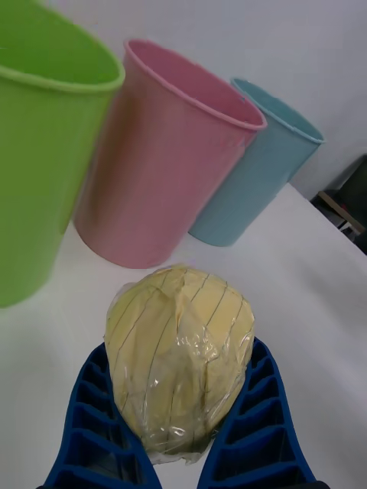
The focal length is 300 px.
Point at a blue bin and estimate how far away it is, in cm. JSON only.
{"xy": [287, 140], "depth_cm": 38.1}
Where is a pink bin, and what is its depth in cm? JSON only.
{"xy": [170, 134], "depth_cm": 27.1}
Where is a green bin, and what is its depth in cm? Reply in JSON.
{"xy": [55, 90], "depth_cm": 15.0}
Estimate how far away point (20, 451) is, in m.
0.22
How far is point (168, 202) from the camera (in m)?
0.33
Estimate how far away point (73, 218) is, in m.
0.40
